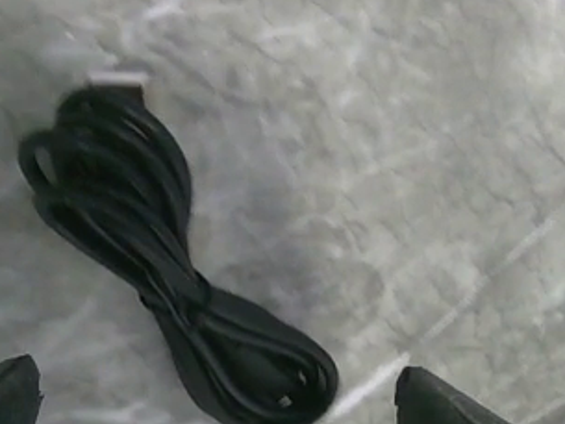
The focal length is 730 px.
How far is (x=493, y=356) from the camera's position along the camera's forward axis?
0.802 feet

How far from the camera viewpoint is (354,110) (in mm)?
179

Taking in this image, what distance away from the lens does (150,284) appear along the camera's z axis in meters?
0.150

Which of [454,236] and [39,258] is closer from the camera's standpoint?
[39,258]

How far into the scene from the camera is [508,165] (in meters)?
0.210

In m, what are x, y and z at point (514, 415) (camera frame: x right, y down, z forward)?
(0.085, 0.075, 0.265)

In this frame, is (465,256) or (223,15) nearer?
(223,15)

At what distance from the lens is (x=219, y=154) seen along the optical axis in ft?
0.547

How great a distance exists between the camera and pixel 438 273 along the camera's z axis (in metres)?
0.215

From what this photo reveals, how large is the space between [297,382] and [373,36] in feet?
0.289

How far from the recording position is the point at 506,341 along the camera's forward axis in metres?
0.244

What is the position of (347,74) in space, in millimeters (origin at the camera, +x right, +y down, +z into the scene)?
(15, -31, 174)

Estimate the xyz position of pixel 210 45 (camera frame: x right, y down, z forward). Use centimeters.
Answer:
(-1.5, -3.5, 15.6)

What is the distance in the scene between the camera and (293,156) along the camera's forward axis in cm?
17.6

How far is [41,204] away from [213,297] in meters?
0.048

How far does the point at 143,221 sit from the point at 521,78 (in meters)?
0.115

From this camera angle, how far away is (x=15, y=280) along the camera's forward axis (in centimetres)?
15.6

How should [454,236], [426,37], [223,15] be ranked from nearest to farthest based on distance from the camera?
[223,15] < [426,37] < [454,236]

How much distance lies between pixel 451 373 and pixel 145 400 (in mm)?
105

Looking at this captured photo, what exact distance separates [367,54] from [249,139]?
0.034 metres

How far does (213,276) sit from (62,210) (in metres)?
0.052

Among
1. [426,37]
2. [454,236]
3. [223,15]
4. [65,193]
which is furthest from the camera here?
[454,236]
